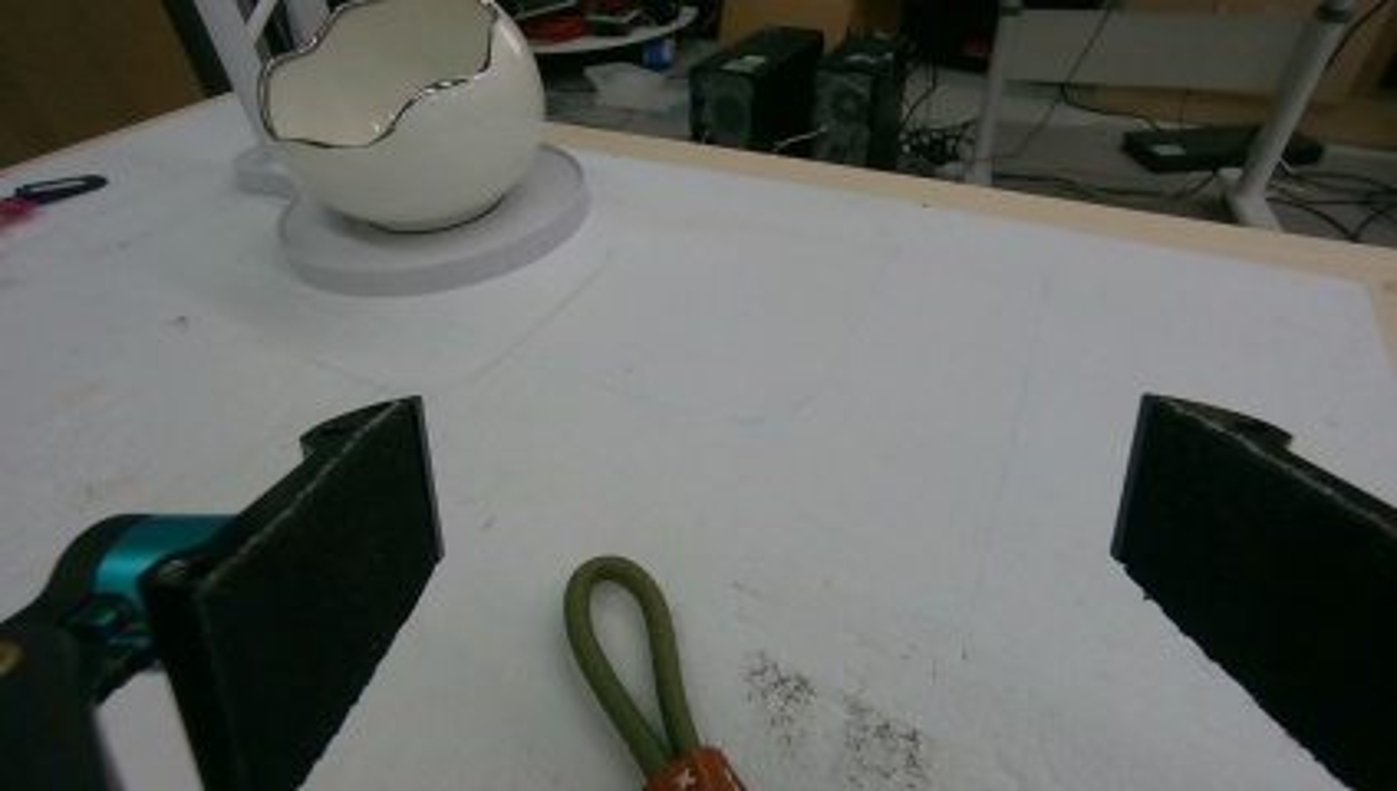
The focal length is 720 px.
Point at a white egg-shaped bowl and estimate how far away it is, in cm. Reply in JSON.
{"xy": [380, 90], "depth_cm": 39.5}
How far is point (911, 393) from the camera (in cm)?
27.6
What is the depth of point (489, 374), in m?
0.30
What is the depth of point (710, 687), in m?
0.19
